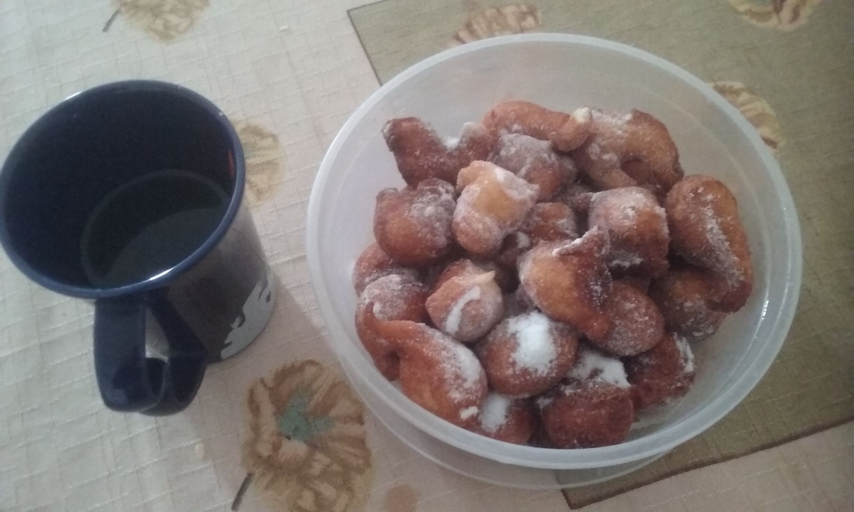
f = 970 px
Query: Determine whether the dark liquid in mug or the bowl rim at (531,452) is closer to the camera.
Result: The bowl rim.
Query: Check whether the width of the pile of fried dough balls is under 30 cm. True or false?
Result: True.
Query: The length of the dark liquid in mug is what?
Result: Approx. 6.7 cm.
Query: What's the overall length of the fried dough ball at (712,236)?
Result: Approx. 5.7 cm.
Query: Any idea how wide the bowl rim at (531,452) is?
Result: Approx. 19.5 cm.
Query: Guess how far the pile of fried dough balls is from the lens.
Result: Approx. 37.7 cm.
